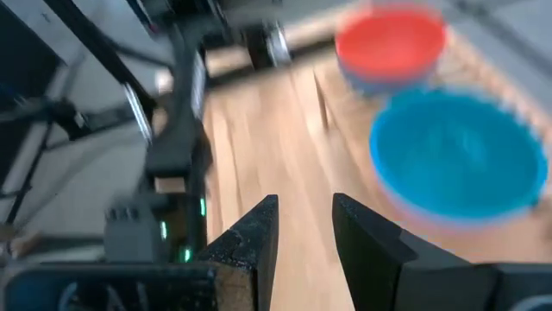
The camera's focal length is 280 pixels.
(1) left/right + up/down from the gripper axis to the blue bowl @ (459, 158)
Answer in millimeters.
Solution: right: 183 millimeters / down: 49 millimeters
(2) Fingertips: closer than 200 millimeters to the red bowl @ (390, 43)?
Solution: no
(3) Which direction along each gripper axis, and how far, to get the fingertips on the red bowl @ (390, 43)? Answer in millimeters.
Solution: right: 172 millimeters / up: 70 millimeters / forward: 390 millimeters
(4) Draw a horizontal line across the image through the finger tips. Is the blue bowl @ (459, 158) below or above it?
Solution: above
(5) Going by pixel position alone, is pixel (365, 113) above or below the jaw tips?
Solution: above
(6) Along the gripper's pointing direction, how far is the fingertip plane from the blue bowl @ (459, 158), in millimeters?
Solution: about 179 millimeters
